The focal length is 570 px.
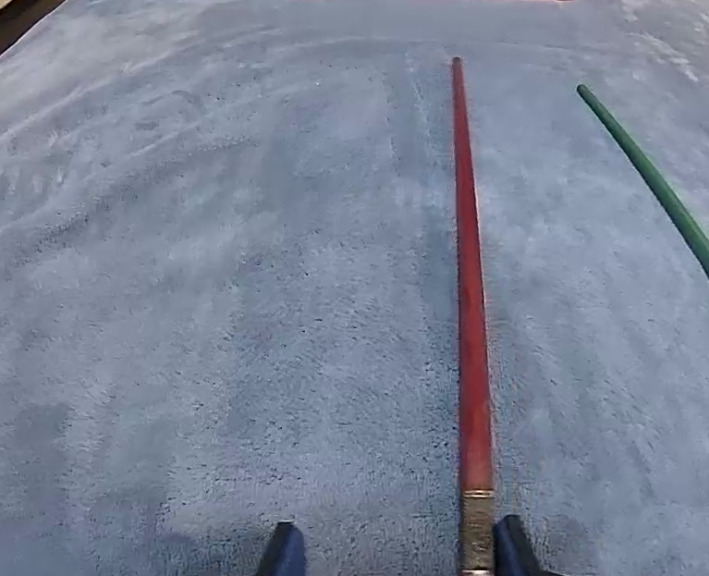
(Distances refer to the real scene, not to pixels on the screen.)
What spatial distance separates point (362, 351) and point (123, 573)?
0.083 metres

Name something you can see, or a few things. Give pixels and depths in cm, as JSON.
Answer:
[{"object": "blue cloth", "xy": [69, 340], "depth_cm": 15.6}]

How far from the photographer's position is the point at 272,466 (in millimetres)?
129

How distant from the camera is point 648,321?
152mm

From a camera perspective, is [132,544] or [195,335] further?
[195,335]

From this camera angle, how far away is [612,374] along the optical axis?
0.141 meters

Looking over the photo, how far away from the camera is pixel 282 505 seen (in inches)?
4.82

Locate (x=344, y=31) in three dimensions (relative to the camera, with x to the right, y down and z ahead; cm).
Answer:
(-0.7, -13.5, 27.7)

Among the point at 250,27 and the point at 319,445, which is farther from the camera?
the point at 250,27

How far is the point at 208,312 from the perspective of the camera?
160 mm

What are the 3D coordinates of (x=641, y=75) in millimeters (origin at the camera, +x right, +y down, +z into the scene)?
(142, -115, 252)

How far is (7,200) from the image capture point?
0.673 feet

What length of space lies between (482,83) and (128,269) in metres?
0.166

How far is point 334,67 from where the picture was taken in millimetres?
249

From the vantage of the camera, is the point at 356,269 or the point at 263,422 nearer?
the point at 263,422

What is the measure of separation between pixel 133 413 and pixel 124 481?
1.9cm

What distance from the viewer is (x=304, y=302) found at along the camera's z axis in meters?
0.160

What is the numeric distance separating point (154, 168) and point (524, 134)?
141 mm
